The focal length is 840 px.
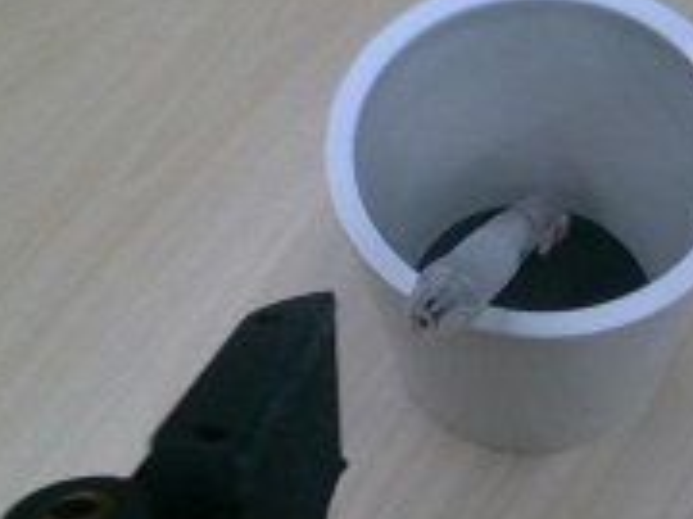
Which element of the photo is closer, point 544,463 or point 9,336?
point 544,463

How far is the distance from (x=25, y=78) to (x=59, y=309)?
0.309ft

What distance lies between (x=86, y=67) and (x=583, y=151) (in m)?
0.188

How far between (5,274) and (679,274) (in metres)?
0.218

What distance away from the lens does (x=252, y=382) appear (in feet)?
0.276

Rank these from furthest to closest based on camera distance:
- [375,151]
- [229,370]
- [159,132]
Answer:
[159,132], [375,151], [229,370]

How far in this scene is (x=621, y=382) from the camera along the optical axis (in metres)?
0.182

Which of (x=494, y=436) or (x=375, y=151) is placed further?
(x=494, y=436)

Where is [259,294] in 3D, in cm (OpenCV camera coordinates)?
(-2.6, 1.1, 26.7)

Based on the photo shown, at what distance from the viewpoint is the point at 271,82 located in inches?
11.91

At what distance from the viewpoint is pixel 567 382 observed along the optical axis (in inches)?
6.77

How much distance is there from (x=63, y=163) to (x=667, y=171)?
20.3 cm

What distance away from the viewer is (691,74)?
6.66 inches

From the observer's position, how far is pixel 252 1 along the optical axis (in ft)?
1.051

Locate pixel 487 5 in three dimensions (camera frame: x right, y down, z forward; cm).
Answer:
(3.1, -5.5, 18.3)

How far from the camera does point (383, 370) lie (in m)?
0.248

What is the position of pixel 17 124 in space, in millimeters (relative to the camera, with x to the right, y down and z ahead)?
(-111, -46, 313)

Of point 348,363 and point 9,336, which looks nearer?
point 348,363

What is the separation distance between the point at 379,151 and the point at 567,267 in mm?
80

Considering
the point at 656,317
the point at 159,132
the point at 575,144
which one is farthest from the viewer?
the point at 159,132

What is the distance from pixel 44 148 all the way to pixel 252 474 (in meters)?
0.257

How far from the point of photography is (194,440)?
0.075 metres

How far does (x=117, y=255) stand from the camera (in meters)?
0.282
